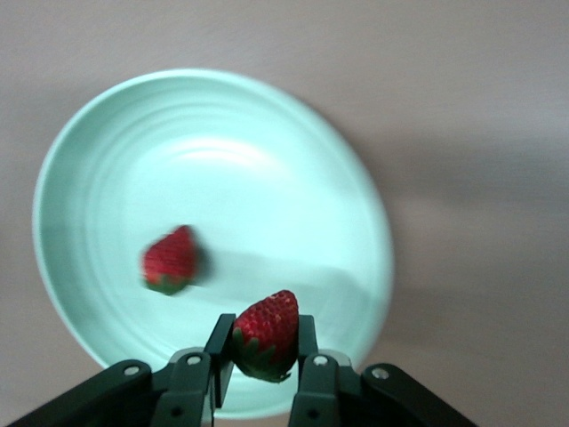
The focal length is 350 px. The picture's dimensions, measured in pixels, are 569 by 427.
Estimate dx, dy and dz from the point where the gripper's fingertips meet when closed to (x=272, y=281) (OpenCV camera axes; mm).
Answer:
(2, -24, 40)

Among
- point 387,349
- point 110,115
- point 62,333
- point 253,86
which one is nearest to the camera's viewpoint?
point 253,86

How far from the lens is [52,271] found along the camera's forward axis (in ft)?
0.680

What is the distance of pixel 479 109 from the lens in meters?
0.170

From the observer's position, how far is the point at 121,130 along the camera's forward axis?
0.188 m

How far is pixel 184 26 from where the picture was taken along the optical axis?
182mm

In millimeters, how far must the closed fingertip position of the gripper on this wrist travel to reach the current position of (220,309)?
60

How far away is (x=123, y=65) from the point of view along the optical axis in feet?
0.633

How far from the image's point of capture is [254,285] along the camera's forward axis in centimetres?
20.7

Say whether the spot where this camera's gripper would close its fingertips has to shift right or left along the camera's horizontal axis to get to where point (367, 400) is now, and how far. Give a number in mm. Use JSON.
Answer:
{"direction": "right", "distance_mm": 35}

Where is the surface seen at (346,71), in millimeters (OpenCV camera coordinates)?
(30, -74, 175)

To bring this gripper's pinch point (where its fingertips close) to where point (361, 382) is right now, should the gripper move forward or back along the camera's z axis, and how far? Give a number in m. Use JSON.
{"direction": "back", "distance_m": 0.053}

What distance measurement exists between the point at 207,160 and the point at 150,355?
0.442ft

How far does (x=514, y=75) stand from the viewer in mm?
164

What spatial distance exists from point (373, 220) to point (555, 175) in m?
0.095

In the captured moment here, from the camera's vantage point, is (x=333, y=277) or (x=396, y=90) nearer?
(x=396, y=90)

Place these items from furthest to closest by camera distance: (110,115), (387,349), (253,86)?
(387,349), (110,115), (253,86)

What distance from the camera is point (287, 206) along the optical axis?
7.54 inches

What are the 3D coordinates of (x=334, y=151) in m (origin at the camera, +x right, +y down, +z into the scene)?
(0.023, -0.031, 0.164)

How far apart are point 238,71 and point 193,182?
6.6 centimetres

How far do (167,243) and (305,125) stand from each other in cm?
10.3

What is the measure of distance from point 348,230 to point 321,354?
0.077 metres

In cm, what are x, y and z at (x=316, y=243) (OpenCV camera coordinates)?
(1.7, 1.5, 19.4)

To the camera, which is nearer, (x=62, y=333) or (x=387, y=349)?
(x=387, y=349)

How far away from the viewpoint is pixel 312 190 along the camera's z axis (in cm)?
18.5

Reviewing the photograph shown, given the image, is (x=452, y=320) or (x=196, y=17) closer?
(x=196, y=17)

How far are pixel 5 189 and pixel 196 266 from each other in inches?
5.58
